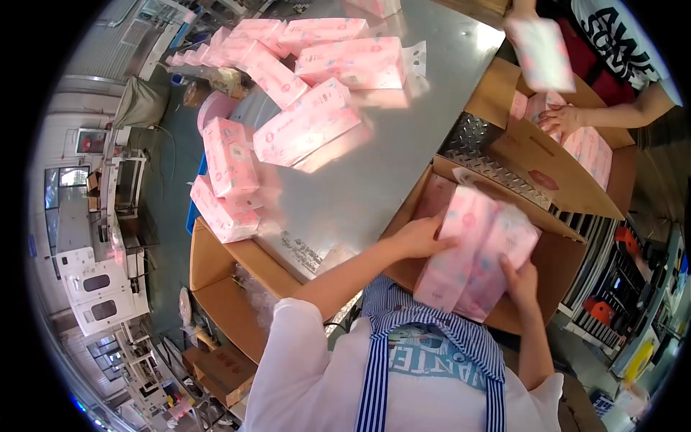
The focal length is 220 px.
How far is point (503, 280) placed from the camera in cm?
35.9

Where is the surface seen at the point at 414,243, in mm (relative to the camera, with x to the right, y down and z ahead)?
(87, 33, 389)

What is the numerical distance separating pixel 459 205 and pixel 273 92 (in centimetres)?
50.7

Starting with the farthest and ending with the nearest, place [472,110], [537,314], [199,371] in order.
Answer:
[199,371] → [472,110] → [537,314]

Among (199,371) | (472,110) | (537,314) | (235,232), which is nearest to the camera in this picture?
(537,314)

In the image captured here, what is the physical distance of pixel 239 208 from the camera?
1.859ft

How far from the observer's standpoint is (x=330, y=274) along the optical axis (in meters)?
0.363

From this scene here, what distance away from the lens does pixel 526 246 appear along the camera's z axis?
0.318 meters

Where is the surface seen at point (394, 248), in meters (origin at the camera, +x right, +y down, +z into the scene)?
(0.048, 0.042, 0.381)

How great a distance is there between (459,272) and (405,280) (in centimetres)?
13.2

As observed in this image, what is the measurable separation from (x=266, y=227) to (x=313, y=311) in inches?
17.26

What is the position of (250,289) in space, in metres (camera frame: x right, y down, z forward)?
(-0.537, 0.302, 0.900)

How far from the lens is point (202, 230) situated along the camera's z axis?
640 millimetres

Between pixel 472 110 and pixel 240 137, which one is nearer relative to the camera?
pixel 472 110

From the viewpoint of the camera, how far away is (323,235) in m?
0.594

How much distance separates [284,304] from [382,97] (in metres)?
0.559

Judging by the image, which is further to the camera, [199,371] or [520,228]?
[199,371]

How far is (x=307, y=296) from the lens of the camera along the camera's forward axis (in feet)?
1.155

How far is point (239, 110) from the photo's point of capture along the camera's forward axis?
1888 mm

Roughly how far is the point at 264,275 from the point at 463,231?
0.500 meters

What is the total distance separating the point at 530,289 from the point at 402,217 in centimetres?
34.6

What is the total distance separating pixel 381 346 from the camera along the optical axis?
25.1 centimetres

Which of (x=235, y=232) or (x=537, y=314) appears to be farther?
(x=235, y=232)
